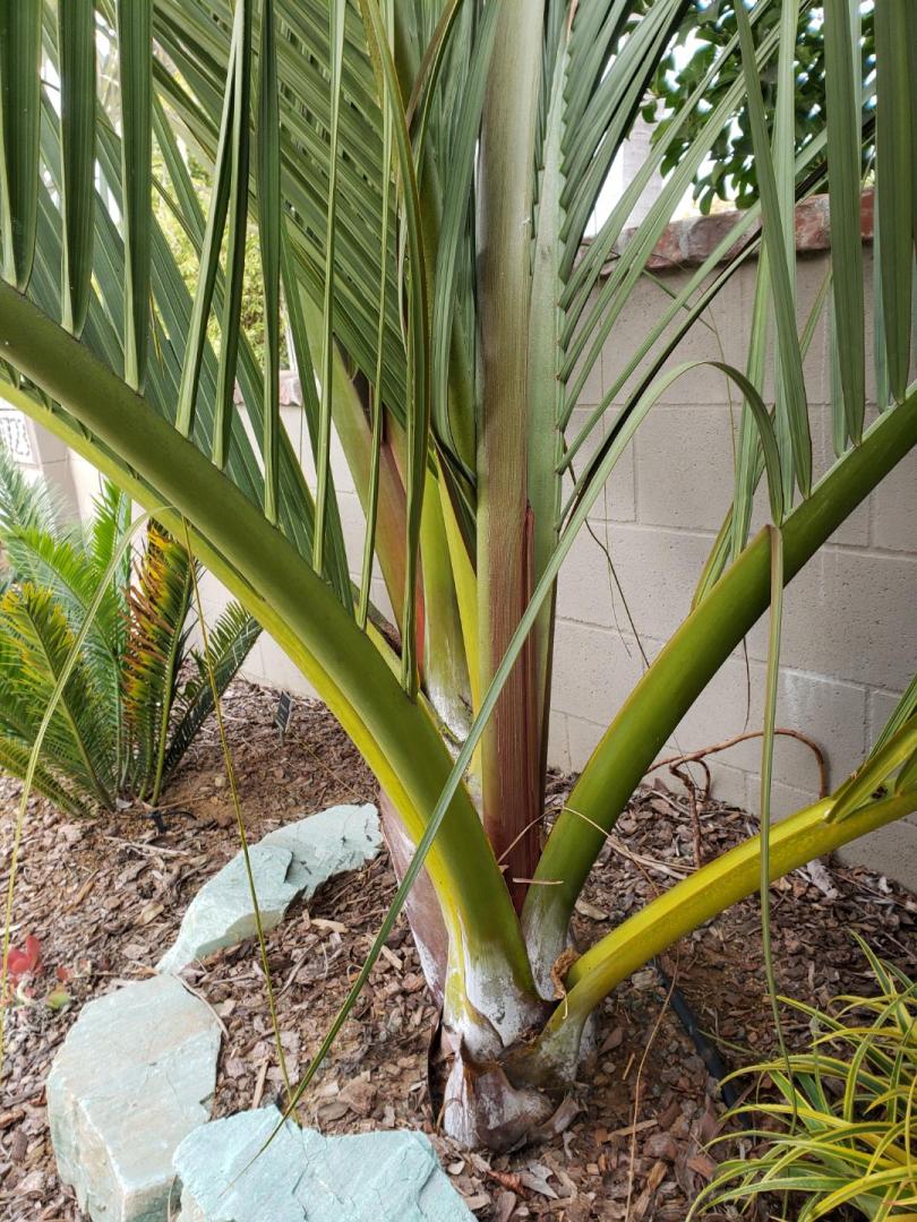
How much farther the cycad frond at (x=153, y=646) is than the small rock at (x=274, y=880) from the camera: 0.36 meters.
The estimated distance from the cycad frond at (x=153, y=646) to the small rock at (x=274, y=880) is 0.56 meters.
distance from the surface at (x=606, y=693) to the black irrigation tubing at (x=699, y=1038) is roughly 0.75 meters
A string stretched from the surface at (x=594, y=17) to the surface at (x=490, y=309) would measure 0.29 meters.
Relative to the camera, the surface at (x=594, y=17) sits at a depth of 1.21 meters.
